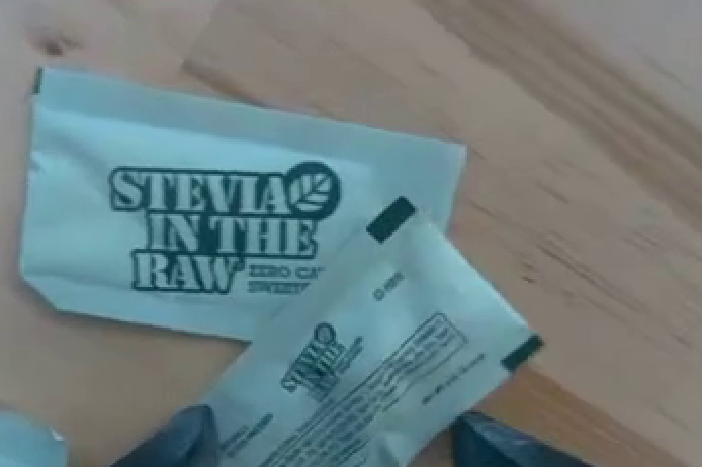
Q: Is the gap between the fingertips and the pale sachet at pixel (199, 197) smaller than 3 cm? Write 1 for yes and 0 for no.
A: 0
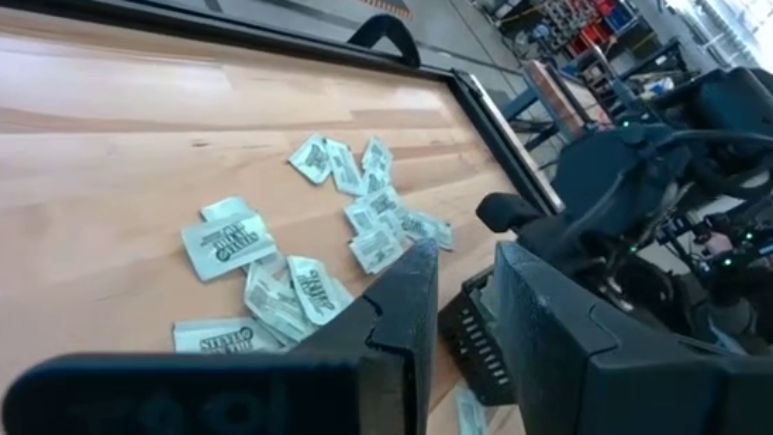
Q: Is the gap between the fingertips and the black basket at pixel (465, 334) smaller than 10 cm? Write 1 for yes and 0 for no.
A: 0
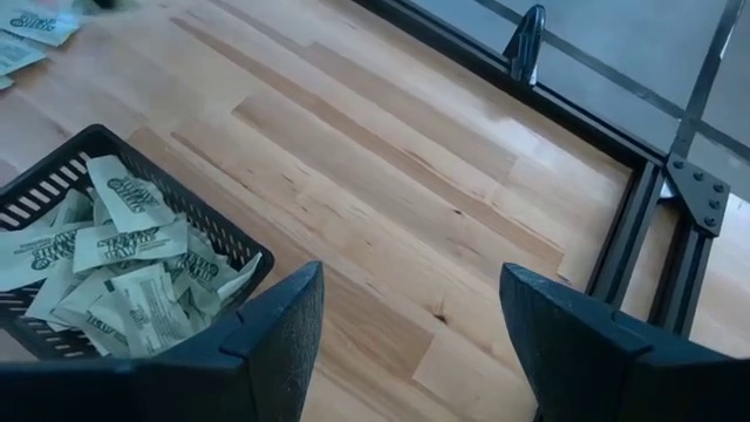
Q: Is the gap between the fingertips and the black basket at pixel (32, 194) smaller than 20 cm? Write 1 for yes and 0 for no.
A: 0
